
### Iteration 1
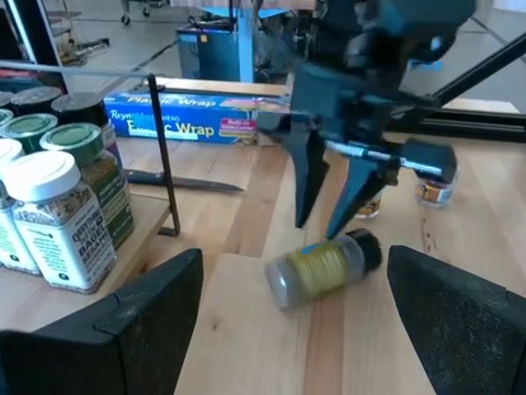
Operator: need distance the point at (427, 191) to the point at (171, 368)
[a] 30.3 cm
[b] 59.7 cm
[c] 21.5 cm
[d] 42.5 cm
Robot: d
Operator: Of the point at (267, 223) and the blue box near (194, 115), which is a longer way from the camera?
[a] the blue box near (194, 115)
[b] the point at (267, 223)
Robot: a

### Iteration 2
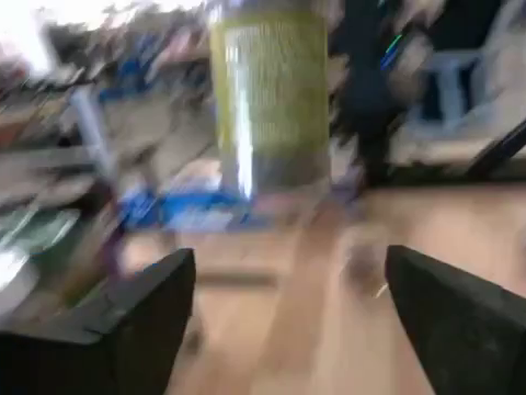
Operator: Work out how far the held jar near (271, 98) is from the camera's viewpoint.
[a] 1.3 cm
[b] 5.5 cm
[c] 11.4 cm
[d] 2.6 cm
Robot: c
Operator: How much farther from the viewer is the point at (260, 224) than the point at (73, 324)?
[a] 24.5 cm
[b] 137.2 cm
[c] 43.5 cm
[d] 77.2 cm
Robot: c

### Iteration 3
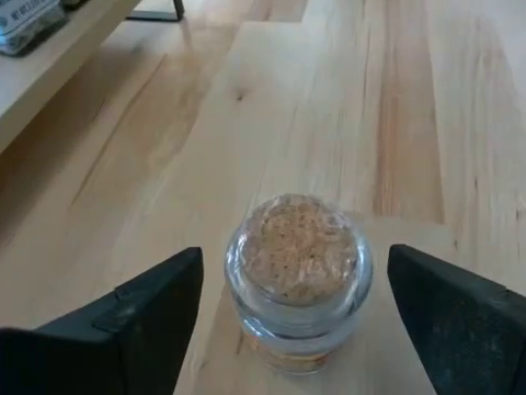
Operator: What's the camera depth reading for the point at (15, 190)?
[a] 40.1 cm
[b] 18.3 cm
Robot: b
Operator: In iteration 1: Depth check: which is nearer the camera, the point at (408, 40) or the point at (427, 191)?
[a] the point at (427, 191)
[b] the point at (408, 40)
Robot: b
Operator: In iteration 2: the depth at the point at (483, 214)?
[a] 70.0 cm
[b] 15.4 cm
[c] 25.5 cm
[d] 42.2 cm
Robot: d
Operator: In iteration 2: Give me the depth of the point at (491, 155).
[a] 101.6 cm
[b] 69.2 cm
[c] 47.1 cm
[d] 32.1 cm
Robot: c
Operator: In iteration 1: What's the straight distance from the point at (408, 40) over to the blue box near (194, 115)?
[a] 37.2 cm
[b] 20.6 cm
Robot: a
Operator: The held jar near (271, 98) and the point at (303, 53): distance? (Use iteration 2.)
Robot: 1.8 cm
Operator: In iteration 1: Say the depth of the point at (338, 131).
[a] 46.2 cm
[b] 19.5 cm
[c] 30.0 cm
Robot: c
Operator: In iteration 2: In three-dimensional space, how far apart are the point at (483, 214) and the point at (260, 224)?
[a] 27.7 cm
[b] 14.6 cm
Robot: a
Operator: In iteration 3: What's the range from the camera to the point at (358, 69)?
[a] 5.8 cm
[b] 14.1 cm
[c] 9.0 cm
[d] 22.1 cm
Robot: d
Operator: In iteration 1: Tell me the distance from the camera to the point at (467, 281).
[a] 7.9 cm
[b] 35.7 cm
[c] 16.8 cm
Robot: a
